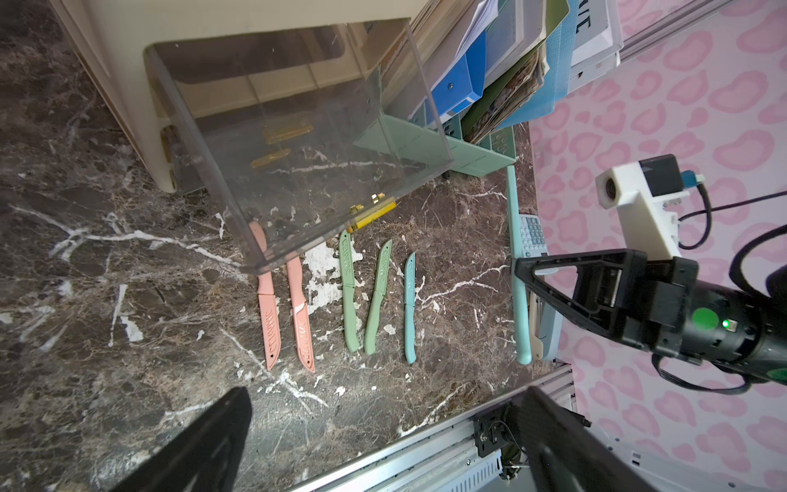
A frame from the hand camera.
Which way in the image would the pink knife near 271,339 need to slide to cover the teal knife near 411,260, right or left?
right
Looking from the camera, should the label 'the teal knife near 411,260 is on the left of the pink knife near 271,339' be rejected?
yes
If this photo were turned upside down, which would then appear higher in it: the teal knife near 411,260 or the pink knife near 271,339?
the pink knife
